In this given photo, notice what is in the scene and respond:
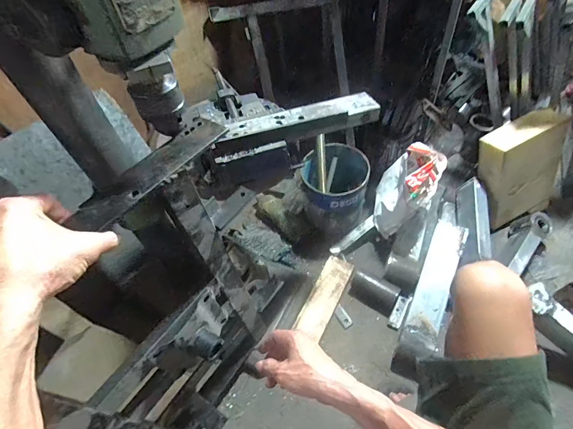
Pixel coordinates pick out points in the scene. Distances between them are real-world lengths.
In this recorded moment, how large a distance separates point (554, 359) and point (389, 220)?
0.504 metres

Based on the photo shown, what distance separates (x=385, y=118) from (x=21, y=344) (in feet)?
3.561

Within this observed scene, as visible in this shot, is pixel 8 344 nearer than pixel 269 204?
Yes

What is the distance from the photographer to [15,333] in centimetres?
25.7

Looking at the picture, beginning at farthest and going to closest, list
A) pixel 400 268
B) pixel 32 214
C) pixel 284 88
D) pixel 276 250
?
pixel 284 88, pixel 276 250, pixel 400 268, pixel 32 214

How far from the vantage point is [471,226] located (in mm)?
860

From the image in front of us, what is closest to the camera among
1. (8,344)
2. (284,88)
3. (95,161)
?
(8,344)

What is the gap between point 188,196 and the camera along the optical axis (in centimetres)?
42.0

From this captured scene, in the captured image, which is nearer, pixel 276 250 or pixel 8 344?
pixel 8 344

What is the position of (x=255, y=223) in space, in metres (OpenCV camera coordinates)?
(-0.096, 0.030, 1.116)

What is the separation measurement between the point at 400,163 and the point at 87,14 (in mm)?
798

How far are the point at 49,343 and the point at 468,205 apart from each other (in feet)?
3.514

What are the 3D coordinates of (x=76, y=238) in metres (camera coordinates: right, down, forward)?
(-0.185, 0.021, 0.321)

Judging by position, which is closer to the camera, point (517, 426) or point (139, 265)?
point (517, 426)

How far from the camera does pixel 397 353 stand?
0.764 metres

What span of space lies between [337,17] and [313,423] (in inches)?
43.68

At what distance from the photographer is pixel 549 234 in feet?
2.985

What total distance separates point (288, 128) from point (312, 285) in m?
0.476

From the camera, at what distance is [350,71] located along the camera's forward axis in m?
1.094

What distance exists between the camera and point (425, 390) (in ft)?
1.553

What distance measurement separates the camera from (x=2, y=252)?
0.912 ft

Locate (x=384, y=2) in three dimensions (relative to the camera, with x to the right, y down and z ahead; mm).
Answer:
(280, -604, 932)

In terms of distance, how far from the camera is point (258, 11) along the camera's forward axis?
1.106 meters
